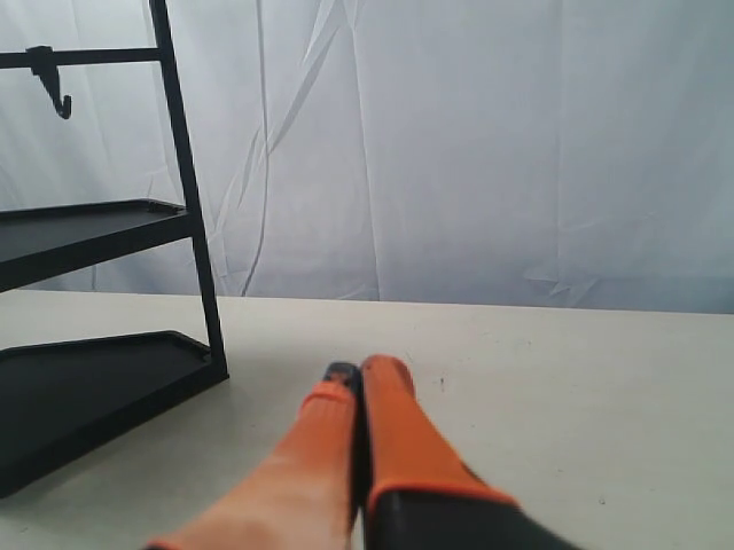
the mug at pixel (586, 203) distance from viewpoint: no mug in view
rack pixel: (103, 345)
